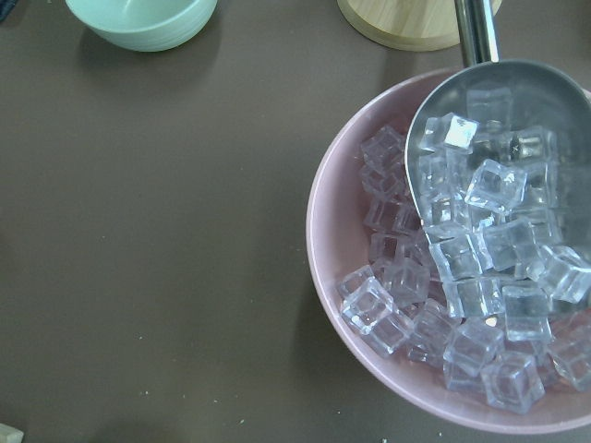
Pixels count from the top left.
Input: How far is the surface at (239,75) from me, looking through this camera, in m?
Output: 0.383 metres
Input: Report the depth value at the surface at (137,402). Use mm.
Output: 312 millimetres
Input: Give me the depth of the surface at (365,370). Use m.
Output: 0.305 metres
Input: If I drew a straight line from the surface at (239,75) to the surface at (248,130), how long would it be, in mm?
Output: 56 millimetres
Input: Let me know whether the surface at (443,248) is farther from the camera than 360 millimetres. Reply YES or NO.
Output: NO
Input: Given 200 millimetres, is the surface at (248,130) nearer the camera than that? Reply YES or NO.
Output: NO
